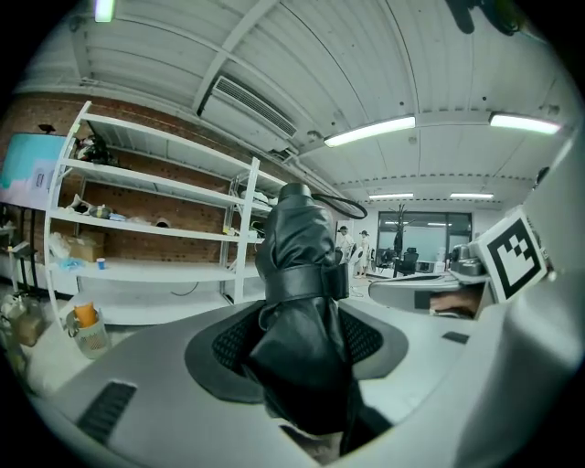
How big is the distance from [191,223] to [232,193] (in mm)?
693

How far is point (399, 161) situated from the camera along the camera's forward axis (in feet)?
7.317

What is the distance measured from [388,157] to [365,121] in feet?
3.579

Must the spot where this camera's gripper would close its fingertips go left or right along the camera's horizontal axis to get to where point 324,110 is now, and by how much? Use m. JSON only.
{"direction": "right", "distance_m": 0.405}

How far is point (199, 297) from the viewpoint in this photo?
145.2cm

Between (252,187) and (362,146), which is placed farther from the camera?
(362,146)

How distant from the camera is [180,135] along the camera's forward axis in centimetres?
129.1

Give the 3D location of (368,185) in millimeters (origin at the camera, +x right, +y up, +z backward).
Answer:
(1944, 1238, -3282)

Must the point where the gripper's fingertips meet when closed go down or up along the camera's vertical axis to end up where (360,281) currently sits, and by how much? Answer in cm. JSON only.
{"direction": "down", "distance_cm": 145.4}

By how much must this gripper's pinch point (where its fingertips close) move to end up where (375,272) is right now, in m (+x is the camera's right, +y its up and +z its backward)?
(2.878, -1.416, -4.346)

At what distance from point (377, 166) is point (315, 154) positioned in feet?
4.570

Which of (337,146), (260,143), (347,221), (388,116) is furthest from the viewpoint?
(347,221)

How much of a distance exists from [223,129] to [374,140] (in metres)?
2.412

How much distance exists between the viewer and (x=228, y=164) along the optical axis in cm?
137.0

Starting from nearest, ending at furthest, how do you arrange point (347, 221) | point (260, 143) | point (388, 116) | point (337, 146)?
point (388, 116)
point (260, 143)
point (337, 146)
point (347, 221)

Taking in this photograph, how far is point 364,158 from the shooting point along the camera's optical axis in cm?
247.2

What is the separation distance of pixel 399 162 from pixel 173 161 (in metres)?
3.816

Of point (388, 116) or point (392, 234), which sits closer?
point (388, 116)

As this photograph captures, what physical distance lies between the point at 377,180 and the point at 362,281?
2939 millimetres

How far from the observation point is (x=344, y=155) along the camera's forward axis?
8.224ft

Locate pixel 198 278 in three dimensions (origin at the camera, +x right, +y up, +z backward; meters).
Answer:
(-0.933, -0.451, -1.150)

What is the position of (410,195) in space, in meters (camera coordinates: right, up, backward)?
(2.931, 0.935, -2.831)

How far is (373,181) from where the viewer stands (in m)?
3.210

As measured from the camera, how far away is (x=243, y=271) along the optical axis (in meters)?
1.466

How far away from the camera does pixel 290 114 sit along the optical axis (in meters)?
1.659

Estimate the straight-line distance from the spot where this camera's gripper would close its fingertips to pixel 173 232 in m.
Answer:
1.349
